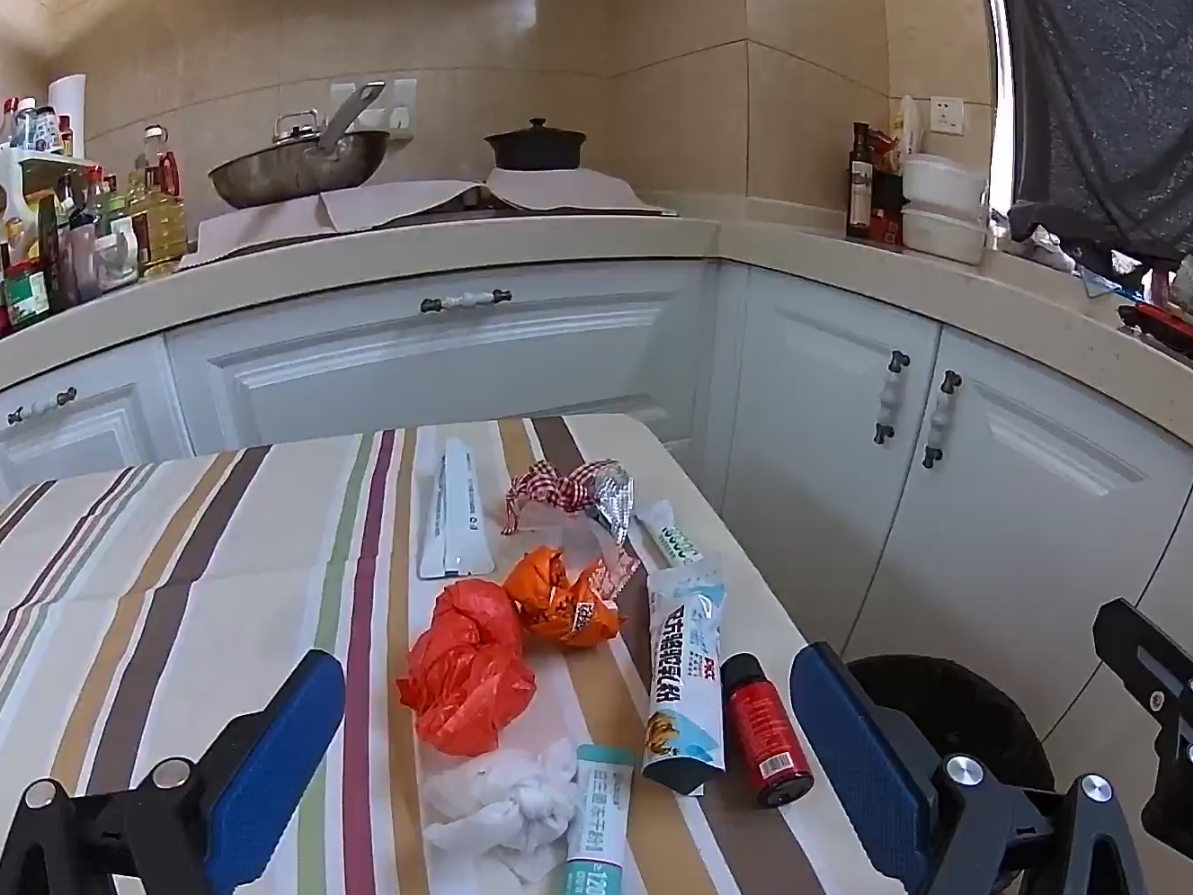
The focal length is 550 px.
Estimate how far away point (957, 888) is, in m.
0.040
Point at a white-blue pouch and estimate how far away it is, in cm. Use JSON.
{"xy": [685, 681], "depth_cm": 21.5}
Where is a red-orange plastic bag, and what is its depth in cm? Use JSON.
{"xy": [465, 672], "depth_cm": 20.5}
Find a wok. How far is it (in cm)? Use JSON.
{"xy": [298, 168], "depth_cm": 63.0}
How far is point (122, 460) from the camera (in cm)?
54.0
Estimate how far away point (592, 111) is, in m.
1.080
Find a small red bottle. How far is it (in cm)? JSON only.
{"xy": [766, 730], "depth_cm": 19.6}
